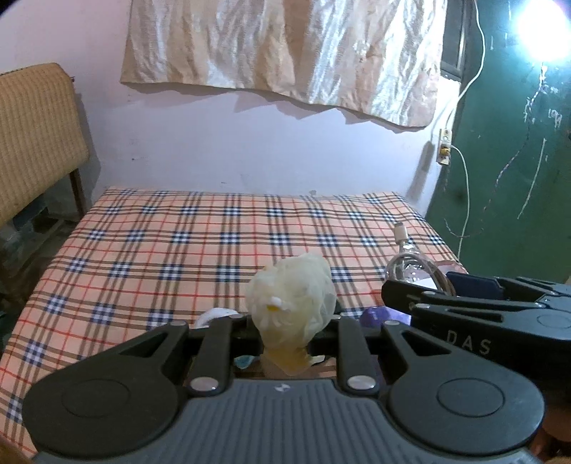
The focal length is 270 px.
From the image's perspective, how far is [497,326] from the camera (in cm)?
6.7

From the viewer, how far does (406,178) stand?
1.156 metres

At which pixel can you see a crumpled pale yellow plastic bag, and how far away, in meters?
(293, 296), 0.098 meters

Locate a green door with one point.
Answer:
[518,178]

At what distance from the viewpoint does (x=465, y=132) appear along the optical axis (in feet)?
2.999

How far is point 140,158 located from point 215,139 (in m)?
0.345

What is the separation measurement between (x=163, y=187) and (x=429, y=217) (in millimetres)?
1305

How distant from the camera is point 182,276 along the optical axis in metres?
0.418

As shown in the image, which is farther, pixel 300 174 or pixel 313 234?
pixel 300 174

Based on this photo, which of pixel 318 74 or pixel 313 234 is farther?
pixel 318 74

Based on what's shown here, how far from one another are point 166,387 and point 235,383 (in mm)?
18

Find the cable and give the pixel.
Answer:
(410,268)

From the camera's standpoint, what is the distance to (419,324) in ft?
0.333

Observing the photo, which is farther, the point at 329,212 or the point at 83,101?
the point at 83,101

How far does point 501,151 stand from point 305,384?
3.633 ft

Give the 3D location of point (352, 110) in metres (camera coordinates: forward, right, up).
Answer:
(0.955, 0.271, 0.538)

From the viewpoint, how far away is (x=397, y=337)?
0.082 metres

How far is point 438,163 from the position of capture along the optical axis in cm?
101.1

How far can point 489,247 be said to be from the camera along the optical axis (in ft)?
2.652

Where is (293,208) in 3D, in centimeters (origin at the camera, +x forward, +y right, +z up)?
(63.1, 2.1, 8.4)
